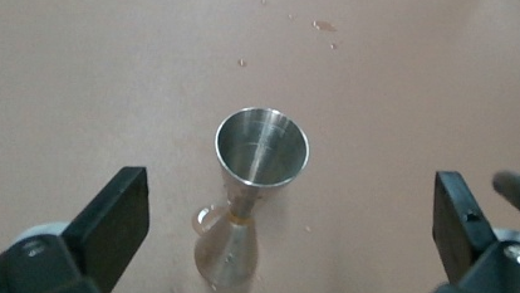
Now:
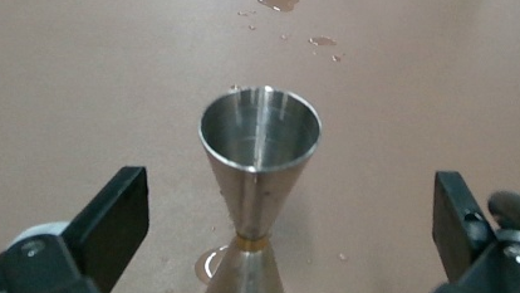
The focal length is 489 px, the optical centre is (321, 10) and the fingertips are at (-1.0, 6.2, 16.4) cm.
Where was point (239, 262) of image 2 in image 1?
[228, 227]
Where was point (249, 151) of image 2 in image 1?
[250, 153]
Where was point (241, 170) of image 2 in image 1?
[240, 181]
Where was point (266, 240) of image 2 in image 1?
[252, 218]
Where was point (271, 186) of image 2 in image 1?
[264, 193]
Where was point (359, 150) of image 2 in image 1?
[339, 137]
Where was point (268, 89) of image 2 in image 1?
[274, 112]
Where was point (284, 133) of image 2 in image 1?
[281, 146]
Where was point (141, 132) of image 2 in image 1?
[156, 94]
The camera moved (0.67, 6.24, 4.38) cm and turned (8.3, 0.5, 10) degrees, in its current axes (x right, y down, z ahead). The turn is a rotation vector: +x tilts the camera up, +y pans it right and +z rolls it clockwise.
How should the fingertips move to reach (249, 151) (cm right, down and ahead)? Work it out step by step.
Same point in image 1: (250, 153)
Lens distortion: small
With the camera's turn undone = (250, 153) rotated by (-8.3, -0.5, -10) degrees = (275, 245)
Parallax in y = 245 - 151 = 94 px
Pixels from centre = 245 - 10 = 235 px
Depth = (focal length × move down - pixels from centre × move ahead) / parallax = (489 × 6.24 - 235 × 4.38) / 94 = (3051.36 - 1029.3) / 94 = 2022.06 / 94 = 21.5 cm
Right of the camera = (x - centre x) × depth / focal length = (249 - 321) × 21.5 / 489 = -3.2 cm
Down from the camera = (y - centre y) × depth / focal length = (151 - 10) × 21.5 / 489 = 6.2 cm
From the fingertips = (right, down, depth) - fingertips = (-3.2, 6.2, 21.5) - (-1.0, 6.2, 16.4) = (-2.2, 0.0, 5.1) cm
Would closing now pinch that exact spot? no
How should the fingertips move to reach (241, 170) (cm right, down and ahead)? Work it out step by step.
Same point in image 1: (240, 181)
Lens distortion: small
With the camera's turn undone = (240, 181) rotated by (-8.3, -0.5, -10) degrees = (270, 278)
Parallax in y = 278 - 170 = 108 px
Pixels from centre = 278 - 10 = 268 px
Depth = (focal length × move down - pixels from centre × move ahead) / parallax = (489 × 6.24 - 268 × 4.38) / 108 = (3051.36 - 1173.84) / 108 = 1877.52 / 108 = 17.4 cm
Right of the camera = (x - centre x) × depth / focal length = (241 - 321) × 17.4 / 489 = -2.8 cm
Down from the camera = (y - centre y) × depth / focal length = (170 - 10) × 17.4 / 489 = 5.7 cm
From the fingertips = (right, down, depth) - fingertips = (-2.8, 5.7, 17.4) - (-1.0, 6.2, 16.4) = (-1.8, -0.5, 1.0) cm
Would closing now pinch that exact spot? maybe
